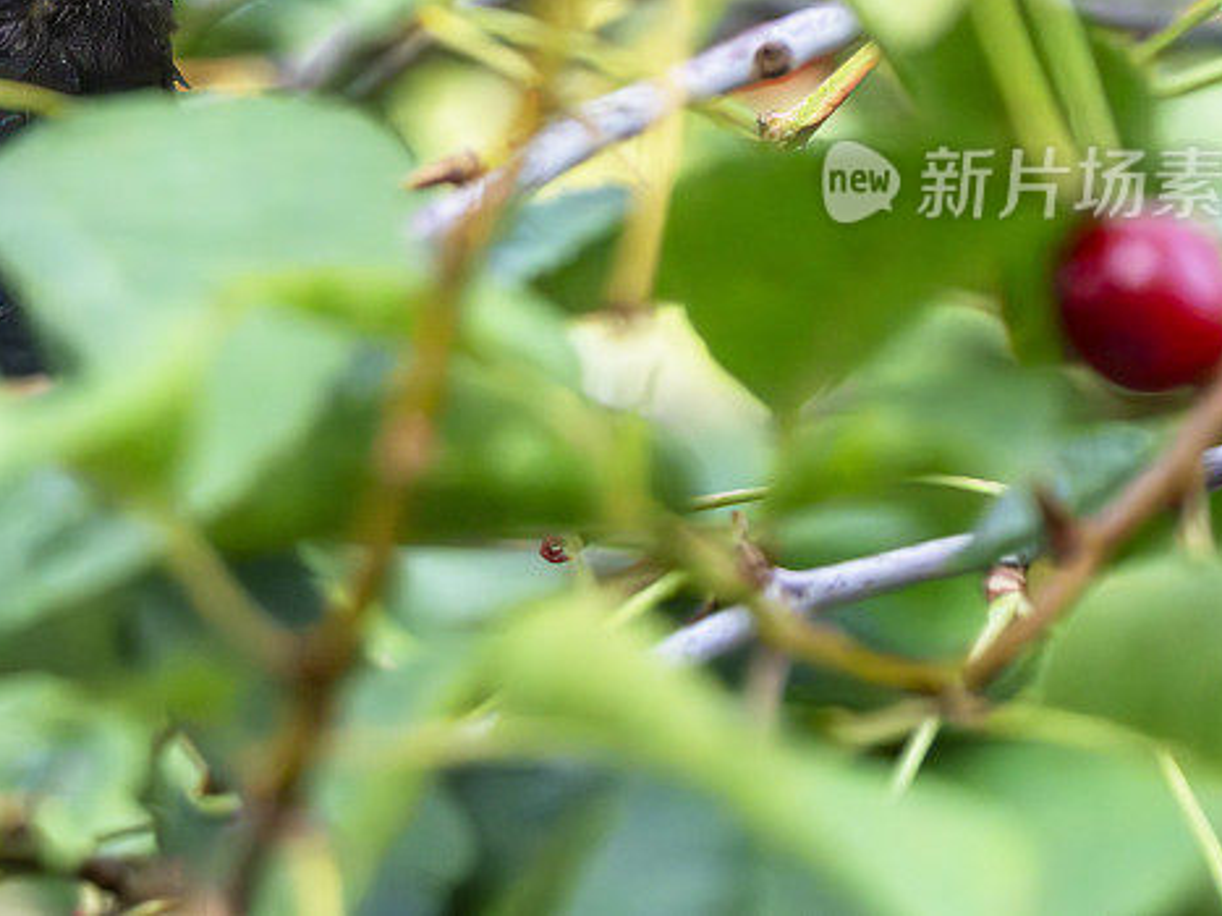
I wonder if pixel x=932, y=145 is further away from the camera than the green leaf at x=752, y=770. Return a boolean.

true

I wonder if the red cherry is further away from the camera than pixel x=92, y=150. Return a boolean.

true

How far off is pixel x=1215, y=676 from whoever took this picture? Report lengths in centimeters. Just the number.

28.4

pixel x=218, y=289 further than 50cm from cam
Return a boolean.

false

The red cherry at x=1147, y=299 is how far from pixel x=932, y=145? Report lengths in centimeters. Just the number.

4.4

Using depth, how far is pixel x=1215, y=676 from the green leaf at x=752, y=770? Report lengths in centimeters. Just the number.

5.5

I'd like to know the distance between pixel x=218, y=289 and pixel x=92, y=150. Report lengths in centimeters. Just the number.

1.6

